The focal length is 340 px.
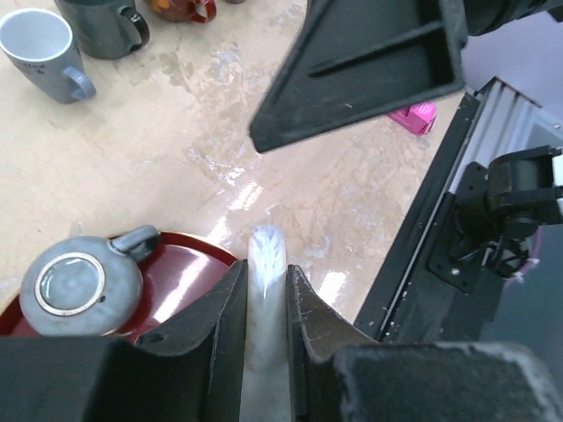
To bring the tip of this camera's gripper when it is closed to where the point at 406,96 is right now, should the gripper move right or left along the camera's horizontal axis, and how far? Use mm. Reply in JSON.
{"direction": "right", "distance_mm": 54}

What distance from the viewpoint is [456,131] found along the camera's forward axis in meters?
0.560

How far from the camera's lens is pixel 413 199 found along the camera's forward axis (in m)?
0.496

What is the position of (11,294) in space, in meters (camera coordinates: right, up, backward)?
(-0.286, -0.084, -0.352)

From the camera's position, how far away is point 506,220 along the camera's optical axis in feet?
1.242

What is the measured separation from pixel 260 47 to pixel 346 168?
0.756ft

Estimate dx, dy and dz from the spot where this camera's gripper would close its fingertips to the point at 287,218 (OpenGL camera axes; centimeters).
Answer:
(0.8, 1.8, -29.6)

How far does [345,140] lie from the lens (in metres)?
0.502

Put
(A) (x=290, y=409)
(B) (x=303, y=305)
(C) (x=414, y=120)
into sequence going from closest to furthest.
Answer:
(B) (x=303, y=305) < (A) (x=290, y=409) < (C) (x=414, y=120)

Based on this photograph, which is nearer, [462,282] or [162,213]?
[162,213]

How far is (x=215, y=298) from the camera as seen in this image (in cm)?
10.1

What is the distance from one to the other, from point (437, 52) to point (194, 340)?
0.403ft

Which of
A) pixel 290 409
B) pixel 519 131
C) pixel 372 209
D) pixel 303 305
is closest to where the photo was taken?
pixel 303 305

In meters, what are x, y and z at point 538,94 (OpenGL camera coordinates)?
(0.435, 0.206, -0.586)

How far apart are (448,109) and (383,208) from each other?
0.764 ft

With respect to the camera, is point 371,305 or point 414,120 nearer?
point 371,305

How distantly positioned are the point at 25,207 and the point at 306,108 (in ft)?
1.288

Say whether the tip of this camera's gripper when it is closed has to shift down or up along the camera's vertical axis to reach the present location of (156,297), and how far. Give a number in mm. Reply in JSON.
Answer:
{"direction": "down", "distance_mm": 68}

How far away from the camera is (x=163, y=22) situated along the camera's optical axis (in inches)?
19.72

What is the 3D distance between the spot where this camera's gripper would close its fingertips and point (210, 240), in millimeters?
279

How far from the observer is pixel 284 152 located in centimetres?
47.4

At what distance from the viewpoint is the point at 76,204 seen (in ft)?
1.293

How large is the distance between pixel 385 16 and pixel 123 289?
11.41 inches

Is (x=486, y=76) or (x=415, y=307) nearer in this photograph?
(x=415, y=307)

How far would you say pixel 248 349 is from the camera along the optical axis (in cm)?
12.7

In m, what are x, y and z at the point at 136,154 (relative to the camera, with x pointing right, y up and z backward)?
(-0.189, 0.075, -0.429)

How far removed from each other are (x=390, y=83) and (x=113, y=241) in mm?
284
